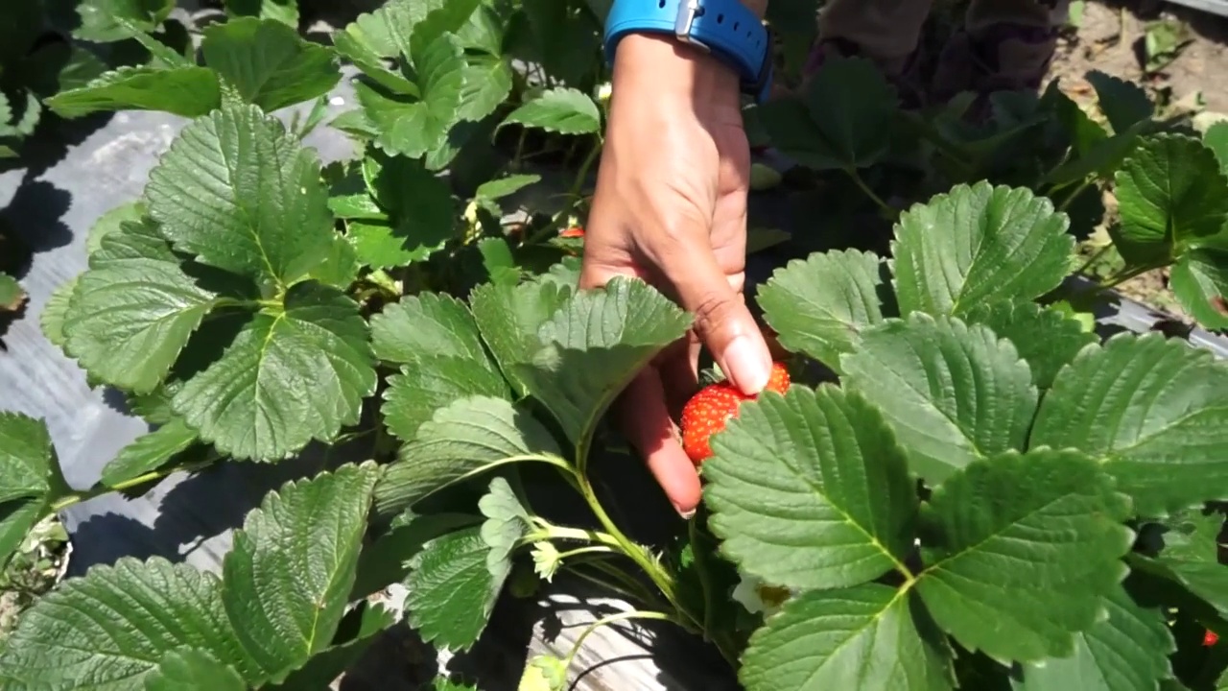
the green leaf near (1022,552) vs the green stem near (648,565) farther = the green stem
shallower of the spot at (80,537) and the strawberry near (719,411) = the strawberry near (719,411)
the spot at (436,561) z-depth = 46 centimetres
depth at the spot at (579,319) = 43 centimetres
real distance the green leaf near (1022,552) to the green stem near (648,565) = 15 centimetres
